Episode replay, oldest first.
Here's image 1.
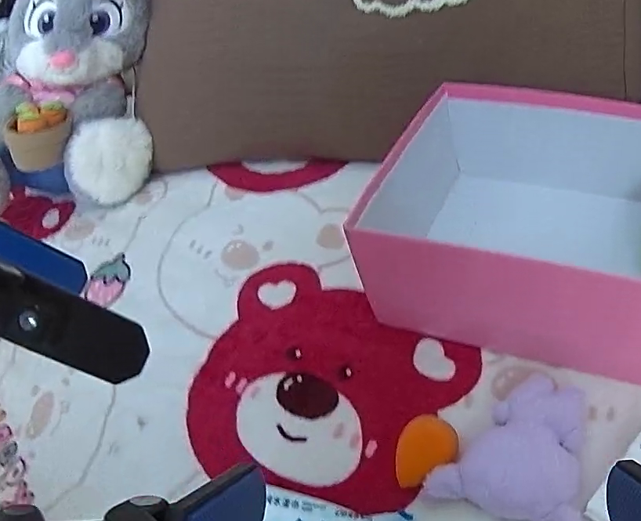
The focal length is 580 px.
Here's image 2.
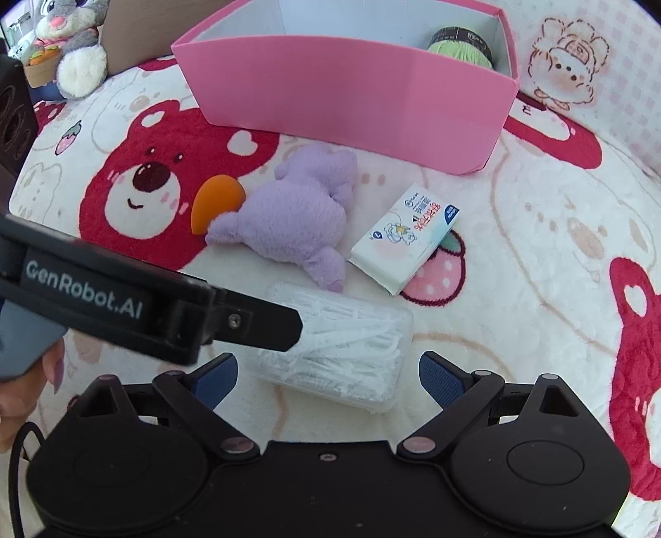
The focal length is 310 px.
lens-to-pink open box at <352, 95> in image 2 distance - 20.1 cm
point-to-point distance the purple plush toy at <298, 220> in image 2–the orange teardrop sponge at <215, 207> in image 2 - 7.2 cm
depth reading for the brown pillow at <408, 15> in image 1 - 51.2 cm
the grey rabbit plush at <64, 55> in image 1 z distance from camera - 65.5 cm
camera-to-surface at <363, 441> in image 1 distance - 41.0 cm
